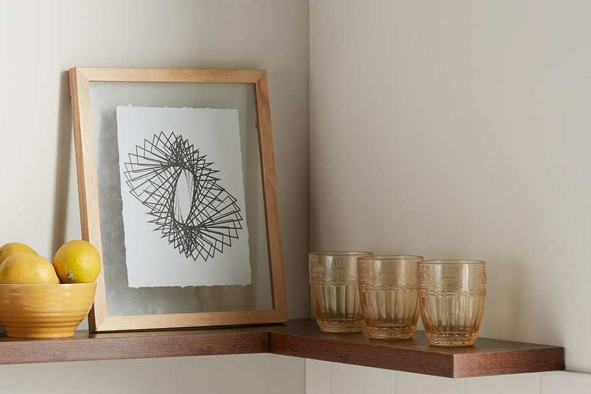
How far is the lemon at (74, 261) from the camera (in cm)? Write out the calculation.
Endpoints: (52, 261), (101, 261)
True span ≈ 6.1 cm
Span in the image = 101 − 52 = 49 px
Focal length ≈ 2460 px
Distance = focal length × true span ÷ span in the image = 2460 × 6.1 ÷ 49 = 306.2 cm
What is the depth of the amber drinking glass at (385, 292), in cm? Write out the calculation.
Endpoints: (389, 255), (389, 339)
True span ≈ 10.4 cm
Span in the image = 339 − 255 = 84 px
Distance = focal length × true span ÷ span in the image = 2460 × 10.4 ÷ 84 = 304.6 cm
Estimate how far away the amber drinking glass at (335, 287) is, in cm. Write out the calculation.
Endpoints: (339, 251), (339, 333)
True span ≈ 10.5 cm
Span in the image = 333 − 251 = 82 px
Distance = focal length × true span ÷ span in the image = 2460 × 10.5 ÷ 82 = 315.0 cm
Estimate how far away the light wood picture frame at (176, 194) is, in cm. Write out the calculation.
Endpoints: (176, 68), (176, 330)
True span ≈ 34.5 cm
Span in the image = 330 − 68 = 262 px
Distance = focal length × true span ÷ span in the image = 2460 × 34.5 ÷ 262 = 323.9 cm
